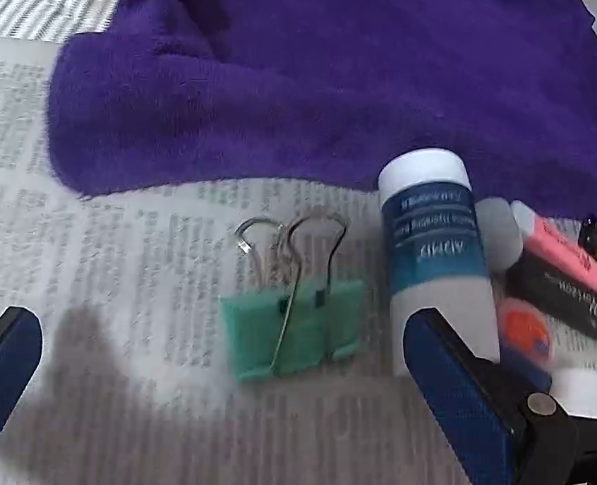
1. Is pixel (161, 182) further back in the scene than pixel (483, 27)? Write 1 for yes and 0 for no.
0
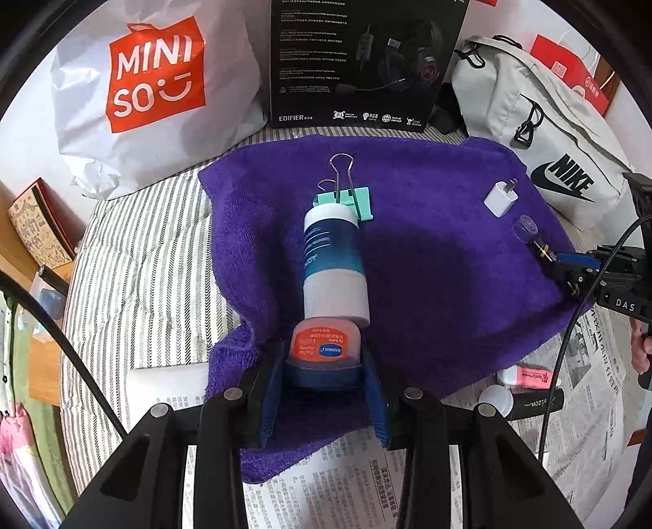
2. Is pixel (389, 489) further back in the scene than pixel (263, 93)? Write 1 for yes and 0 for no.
0
